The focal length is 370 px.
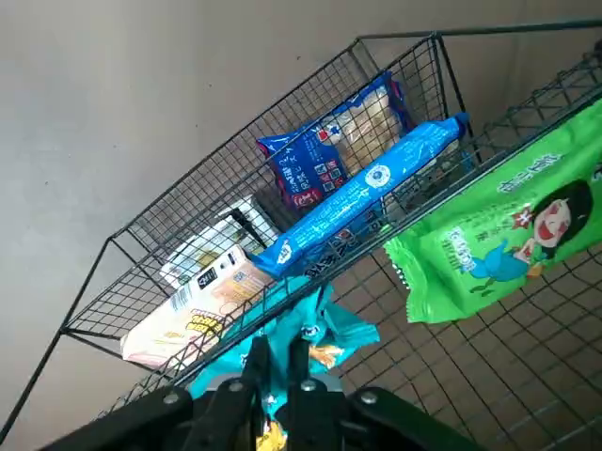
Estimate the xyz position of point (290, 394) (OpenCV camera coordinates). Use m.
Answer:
(-0.004, 0.051, 0.110)

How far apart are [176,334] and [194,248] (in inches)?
5.97

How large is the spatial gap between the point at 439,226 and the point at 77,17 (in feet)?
1.724

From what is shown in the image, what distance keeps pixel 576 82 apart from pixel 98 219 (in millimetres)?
548

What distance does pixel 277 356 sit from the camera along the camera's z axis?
14.5 cm

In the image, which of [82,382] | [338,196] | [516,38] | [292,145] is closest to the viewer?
[338,196]

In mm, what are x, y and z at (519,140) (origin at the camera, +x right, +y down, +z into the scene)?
(88, -35, 146)

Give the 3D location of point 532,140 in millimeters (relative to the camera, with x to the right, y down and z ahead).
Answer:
(91, -34, 143)

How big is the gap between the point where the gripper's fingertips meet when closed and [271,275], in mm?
187

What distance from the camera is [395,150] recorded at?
0.330 m

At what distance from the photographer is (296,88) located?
1.585 ft

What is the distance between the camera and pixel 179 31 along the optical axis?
462 millimetres

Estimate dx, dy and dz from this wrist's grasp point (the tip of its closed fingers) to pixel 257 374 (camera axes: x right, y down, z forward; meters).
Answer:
(-0.006, -0.006, -0.037)

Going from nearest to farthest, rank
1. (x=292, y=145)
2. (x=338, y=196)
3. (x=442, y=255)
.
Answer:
1. (x=442, y=255)
2. (x=338, y=196)
3. (x=292, y=145)

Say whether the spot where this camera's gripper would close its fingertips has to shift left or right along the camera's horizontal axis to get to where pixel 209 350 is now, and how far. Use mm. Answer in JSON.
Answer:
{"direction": "left", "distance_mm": 34}

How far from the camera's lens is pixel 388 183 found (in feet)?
1.046

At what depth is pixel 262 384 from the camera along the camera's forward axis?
0.394 ft

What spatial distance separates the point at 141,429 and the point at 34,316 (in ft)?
1.942

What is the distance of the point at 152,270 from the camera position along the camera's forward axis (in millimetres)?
536

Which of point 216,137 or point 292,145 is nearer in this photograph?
point 292,145

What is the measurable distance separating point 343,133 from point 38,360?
0.579 metres

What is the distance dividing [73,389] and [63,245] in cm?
24.4

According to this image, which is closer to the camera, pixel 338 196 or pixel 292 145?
pixel 338 196

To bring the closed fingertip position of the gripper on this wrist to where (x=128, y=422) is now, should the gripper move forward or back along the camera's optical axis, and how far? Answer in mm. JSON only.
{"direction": "back", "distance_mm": 64}

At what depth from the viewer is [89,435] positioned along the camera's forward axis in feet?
0.286

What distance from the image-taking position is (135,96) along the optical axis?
18.86 inches

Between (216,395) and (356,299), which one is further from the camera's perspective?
(356,299)
